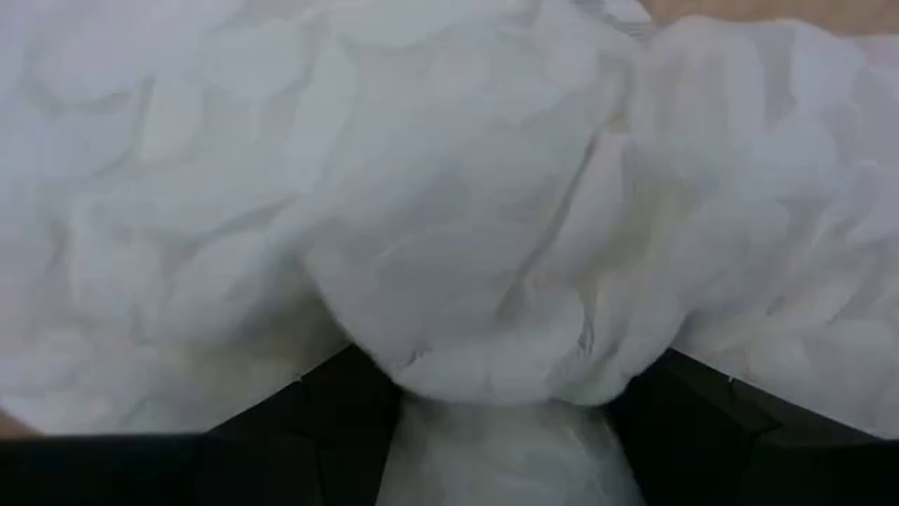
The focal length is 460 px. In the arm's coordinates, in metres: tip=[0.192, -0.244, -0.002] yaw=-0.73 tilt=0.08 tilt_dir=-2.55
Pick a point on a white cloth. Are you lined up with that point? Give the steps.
White cloth: pixel (490, 436)
Spot straight below the gripper: (495, 336)
Offset right in the image ≈ -0.002 m
Offset up in the image ≈ -0.002 m
Image right, in the arm's axes = (cos(yaw), sin(yaw)) = (cos(-0.73), sin(-0.73)) = (0.745, -0.667)
Image up, in the arm's axes = (-sin(yaw), cos(yaw)) = (0.667, 0.745)
Move = offset right × image right + offset up × image up = -0.002 × (0.745, -0.667) + (-0.002) × (0.667, 0.745) = (-0.003, 0.000) m
New position = tip + move = (0.192, -0.244) + (-0.003, 0.000) = (0.189, -0.244) m
Length of the move = √((-0.003)² + 0.000²) = 0.003 m
Lined up (within 0.02 m)? 0.003 < 0.02, so yes
